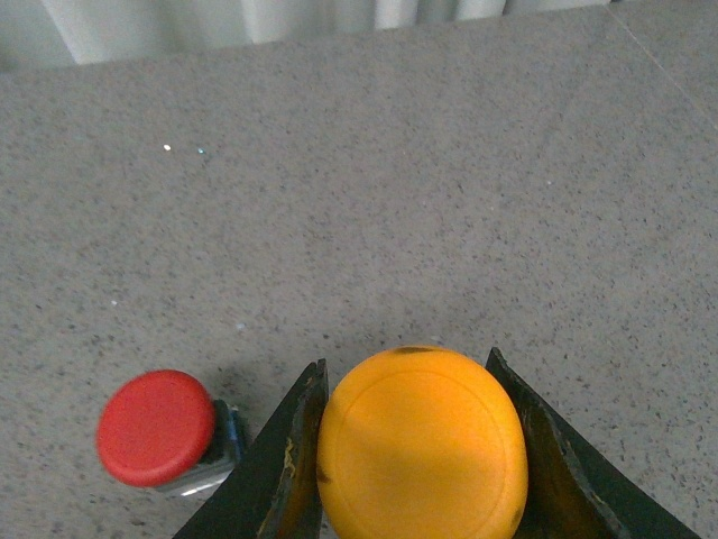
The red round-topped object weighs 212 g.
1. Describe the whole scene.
A camera looks down past two black gripper fingers at a grey speckled surface. An orange round object sits between the fingers, and a red round cap on a small base is to its left. Something pale runs along the top edge of the view.
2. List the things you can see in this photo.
orange round cap, red round cap on a small base, black gripper fingers, grey speckled surface
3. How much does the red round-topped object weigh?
212 g
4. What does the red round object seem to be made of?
Shiny plastic
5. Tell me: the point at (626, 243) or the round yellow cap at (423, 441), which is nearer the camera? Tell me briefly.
The round yellow cap at (423, 441), I think.
